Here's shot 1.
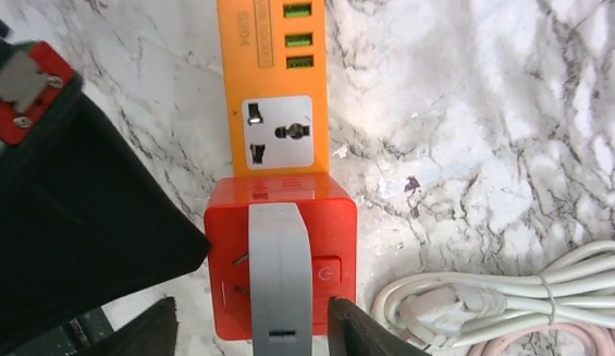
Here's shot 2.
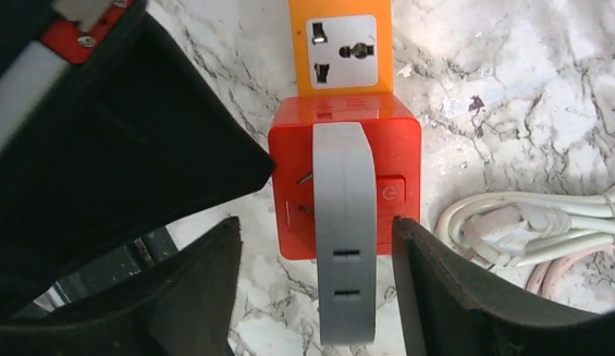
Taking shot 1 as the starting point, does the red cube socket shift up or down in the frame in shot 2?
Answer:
up
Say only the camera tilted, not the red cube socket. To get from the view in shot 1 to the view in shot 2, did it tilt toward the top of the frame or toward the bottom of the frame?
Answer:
toward the bottom of the frame
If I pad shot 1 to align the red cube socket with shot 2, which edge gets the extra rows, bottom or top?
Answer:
bottom
